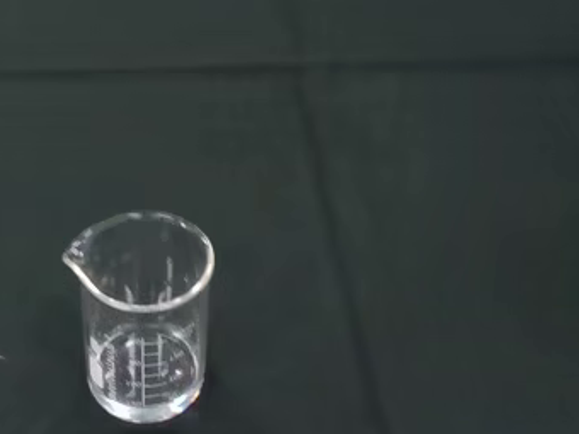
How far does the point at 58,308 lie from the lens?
0.60 metres

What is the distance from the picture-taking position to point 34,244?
2.084 feet

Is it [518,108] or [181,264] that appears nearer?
[181,264]

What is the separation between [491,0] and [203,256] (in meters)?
0.46

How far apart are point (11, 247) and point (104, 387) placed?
0.14 meters

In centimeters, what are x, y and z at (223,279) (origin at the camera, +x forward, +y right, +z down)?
(63.0, -4.0, 3.8)

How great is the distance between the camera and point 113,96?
29.29 inches

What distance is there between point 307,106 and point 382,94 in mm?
59

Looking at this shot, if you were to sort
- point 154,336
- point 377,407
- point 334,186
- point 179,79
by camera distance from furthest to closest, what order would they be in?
point 179,79 → point 334,186 → point 377,407 → point 154,336

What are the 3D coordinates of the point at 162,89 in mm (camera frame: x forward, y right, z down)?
(754, -93, -94)

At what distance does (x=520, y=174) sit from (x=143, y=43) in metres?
0.30

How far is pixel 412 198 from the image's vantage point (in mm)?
696

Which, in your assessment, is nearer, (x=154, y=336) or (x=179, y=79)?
(x=154, y=336)

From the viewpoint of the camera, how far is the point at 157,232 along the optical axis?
528mm

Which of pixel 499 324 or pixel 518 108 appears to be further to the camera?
pixel 518 108

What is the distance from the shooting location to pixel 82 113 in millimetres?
727

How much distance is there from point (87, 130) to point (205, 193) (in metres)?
0.10

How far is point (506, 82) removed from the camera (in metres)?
0.80

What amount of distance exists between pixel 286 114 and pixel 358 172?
7.5 cm

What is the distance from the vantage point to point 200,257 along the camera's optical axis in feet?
1.70

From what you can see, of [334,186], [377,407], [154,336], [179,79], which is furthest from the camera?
[179,79]

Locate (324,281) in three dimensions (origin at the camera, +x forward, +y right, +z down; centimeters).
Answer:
(63.7, 2.1, 3.9)

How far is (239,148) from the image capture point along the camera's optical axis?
71.6 centimetres
